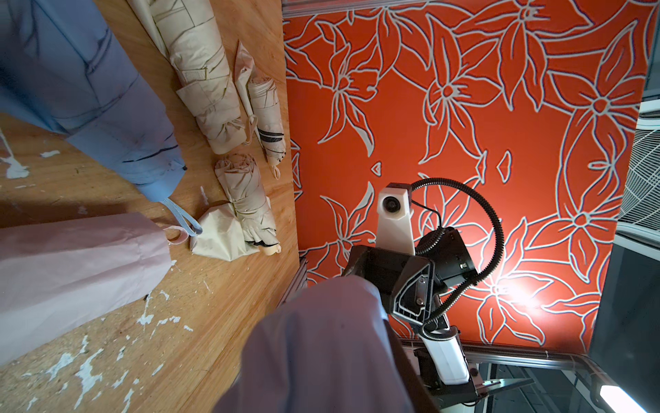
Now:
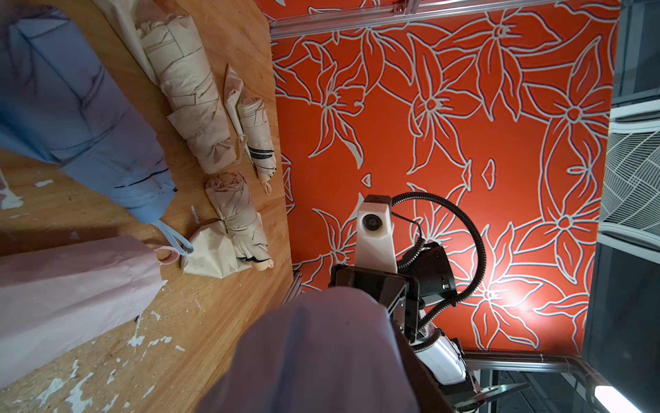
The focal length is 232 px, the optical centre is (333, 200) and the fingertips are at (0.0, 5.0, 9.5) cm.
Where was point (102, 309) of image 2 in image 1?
[111, 287]
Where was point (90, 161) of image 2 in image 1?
[97, 132]
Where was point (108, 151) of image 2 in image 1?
[115, 122]
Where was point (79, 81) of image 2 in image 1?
[84, 43]
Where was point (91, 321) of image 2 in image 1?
[100, 297]
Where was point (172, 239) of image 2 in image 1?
[181, 218]
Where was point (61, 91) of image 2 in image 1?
[66, 53]
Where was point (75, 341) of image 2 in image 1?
[84, 317]
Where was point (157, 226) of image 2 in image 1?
[166, 205]
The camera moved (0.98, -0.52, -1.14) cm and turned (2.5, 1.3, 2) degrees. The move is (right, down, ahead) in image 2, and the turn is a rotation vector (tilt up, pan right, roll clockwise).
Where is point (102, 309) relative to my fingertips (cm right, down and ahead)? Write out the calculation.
Same point in image 1: (111, 287)
Lens distortion: small
Corrected for the turn = (111, 287) rotated by (-2.5, -1.3, -2) degrees = (100, 309)
Disparity in x = 100 - 102 = -2 px, too small to triangulate
Depth by eye ≈ 17.0 cm
Right of the camera ≈ -17.0 cm
Down from the camera ≈ 7.6 cm
Offset = (right, down, depth) - fingertips = (-17.0, 7.6, 17.0) - (0.0, 5.0, 9.5) = (-17.0, 2.6, 7.5) cm
Between the fingers? no
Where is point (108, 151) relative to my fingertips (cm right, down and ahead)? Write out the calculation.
Same point in image 1: (115, 122)
Lens distortion: small, but non-square pixels can throw off triangulation
Depth by eye ≈ 17.9 cm
Right of the camera ≈ -17.5 cm
Down from the camera ≈ -3.5 cm
Offset = (right, down, depth) - fingertips = (-17.5, -3.5, 17.9) - (0.0, 5.0, 9.5) = (-17.5, -8.5, 8.4) cm
Between the fingers? no
